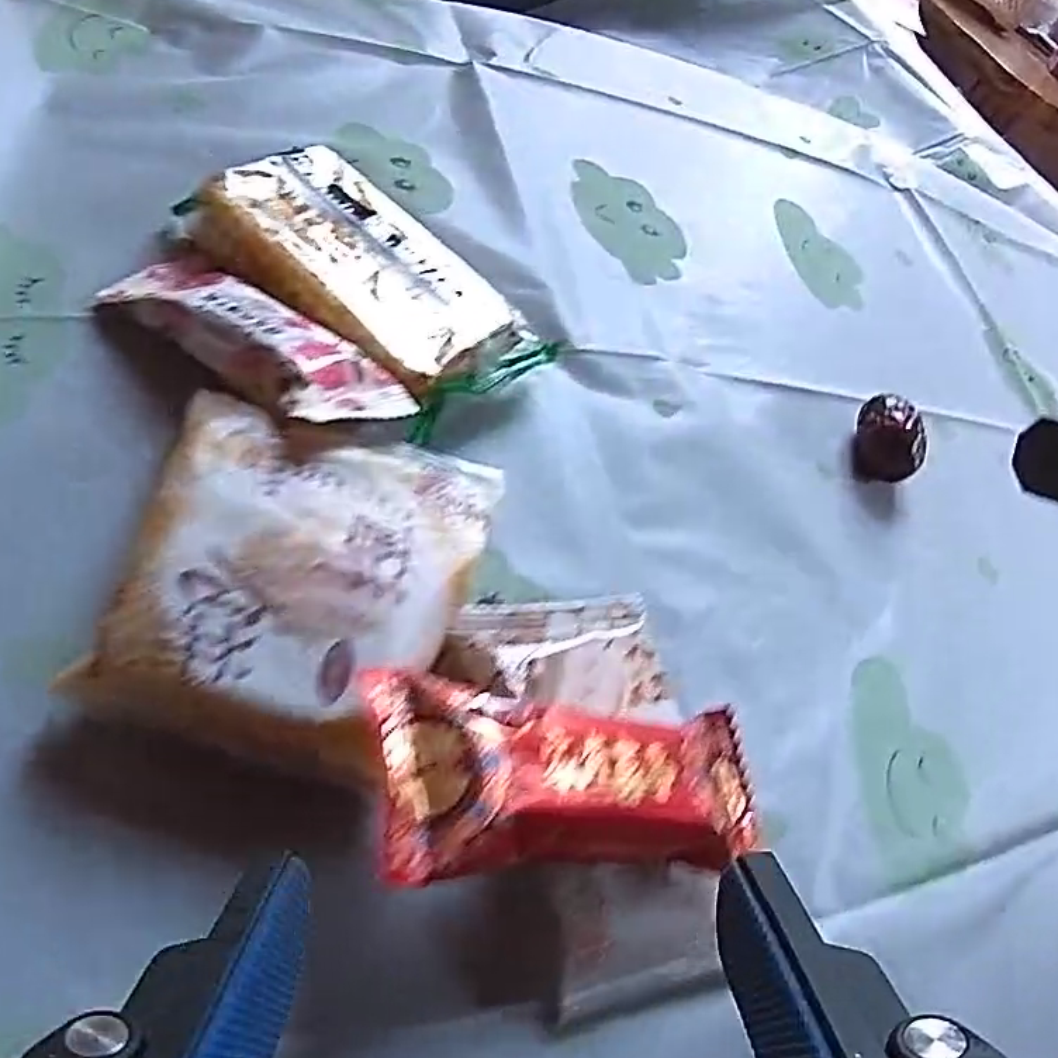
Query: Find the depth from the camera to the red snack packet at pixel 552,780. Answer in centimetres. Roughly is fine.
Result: 14 centimetres.
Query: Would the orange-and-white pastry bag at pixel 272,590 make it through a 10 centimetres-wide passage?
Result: Yes.
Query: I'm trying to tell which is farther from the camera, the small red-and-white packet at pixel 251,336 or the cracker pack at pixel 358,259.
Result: The cracker pack.
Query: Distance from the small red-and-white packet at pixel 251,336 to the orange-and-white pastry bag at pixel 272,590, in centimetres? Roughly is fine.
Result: 7 centimetres.
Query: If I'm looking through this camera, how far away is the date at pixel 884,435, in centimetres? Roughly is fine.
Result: 26 centimetres.
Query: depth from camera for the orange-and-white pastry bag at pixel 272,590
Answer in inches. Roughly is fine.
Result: 6 inches.
